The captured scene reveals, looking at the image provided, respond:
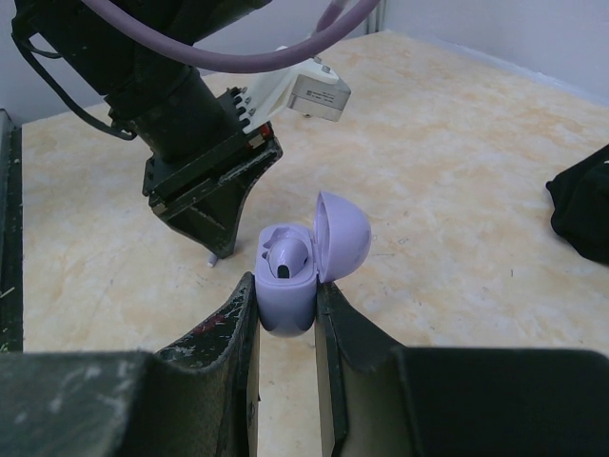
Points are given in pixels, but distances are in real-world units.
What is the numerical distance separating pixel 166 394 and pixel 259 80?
0.241 meters

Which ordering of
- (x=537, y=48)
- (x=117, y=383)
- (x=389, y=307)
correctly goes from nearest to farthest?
(x=117, y=383) < (x=389, y=307) < (x=537, y=48)

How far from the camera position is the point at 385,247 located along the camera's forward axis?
1.085 feet

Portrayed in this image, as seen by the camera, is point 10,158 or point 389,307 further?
point 10,158

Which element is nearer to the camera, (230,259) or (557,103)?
(230,259)

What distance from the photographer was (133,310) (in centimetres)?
29.7

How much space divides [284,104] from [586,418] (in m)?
0.229

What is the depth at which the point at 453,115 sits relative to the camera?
49.9 cm

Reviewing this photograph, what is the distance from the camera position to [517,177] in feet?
1.288

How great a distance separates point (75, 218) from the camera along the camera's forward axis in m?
0.387

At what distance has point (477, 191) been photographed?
0.380m

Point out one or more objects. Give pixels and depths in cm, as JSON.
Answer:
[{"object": "open lavender charging case", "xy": [288, 286], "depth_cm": 11.3}]

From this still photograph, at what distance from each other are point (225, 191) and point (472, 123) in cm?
36.3

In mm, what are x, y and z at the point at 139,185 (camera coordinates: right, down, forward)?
(-188, -53, 423)

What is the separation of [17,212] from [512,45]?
0.736m

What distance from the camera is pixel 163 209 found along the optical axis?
252 mm

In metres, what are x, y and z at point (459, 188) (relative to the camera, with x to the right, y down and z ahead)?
(0.160, -0.044, 0.384)

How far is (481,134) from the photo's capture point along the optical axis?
0.459 metres
